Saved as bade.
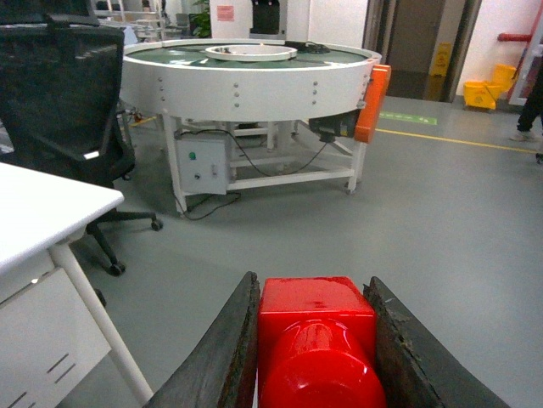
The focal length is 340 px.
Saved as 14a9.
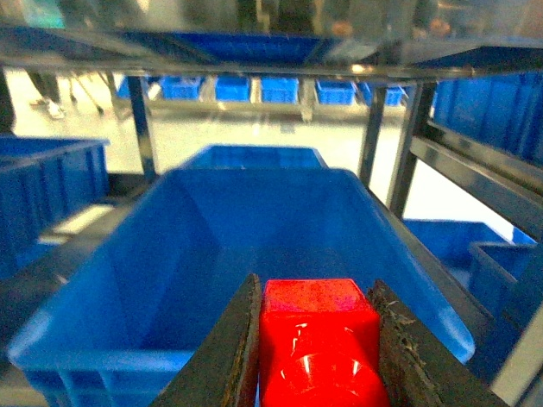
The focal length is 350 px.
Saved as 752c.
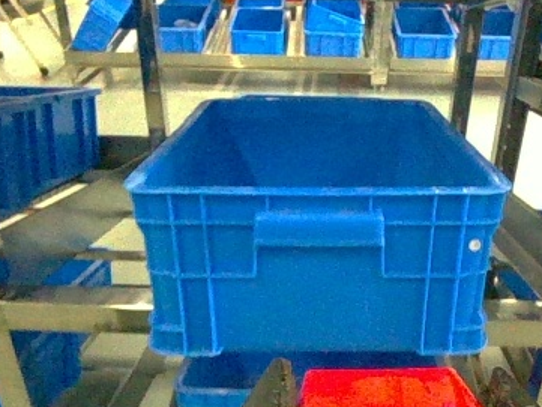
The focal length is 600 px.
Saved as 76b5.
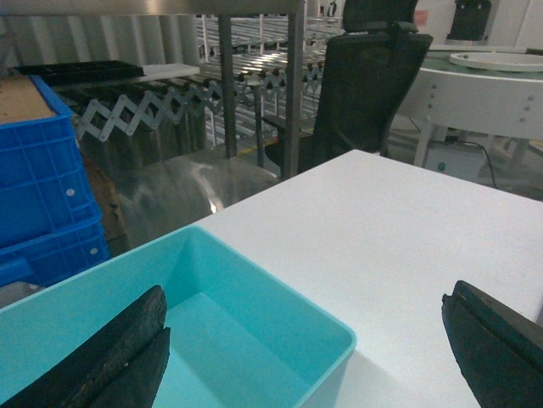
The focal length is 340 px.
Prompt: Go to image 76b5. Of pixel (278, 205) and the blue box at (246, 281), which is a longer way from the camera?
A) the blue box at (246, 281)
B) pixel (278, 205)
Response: B

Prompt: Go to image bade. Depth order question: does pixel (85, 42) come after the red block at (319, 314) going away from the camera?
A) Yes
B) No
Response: A

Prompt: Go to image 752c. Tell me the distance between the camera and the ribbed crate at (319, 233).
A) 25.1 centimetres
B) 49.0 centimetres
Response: B

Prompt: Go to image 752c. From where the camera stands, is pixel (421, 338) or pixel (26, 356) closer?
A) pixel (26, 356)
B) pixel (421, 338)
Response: B

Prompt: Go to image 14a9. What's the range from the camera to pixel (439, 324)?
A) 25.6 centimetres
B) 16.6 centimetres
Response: A

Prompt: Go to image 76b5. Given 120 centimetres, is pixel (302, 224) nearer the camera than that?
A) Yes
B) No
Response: A

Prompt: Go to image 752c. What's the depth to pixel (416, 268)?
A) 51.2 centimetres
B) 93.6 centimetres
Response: A

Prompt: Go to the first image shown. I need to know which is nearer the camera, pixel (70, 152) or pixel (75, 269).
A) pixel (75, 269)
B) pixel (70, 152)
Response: A

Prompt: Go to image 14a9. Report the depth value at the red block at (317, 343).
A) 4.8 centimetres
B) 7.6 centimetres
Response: B

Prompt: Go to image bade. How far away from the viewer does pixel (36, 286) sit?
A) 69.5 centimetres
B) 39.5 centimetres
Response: A

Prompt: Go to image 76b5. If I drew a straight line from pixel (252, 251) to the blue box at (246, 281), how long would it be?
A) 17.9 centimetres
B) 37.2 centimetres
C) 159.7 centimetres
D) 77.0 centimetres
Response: A

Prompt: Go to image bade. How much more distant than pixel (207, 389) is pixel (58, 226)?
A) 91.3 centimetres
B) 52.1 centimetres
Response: B

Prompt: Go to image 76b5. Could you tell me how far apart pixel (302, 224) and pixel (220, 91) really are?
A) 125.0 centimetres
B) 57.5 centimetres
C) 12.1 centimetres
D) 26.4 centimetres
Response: A

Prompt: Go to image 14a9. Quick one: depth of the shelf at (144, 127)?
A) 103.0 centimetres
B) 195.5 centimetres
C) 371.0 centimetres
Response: A

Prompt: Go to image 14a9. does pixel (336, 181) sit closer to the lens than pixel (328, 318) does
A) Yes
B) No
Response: B

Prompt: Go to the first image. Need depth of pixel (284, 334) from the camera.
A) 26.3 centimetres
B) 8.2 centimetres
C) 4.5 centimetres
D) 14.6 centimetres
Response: B

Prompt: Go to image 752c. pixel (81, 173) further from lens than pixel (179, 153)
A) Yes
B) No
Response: A

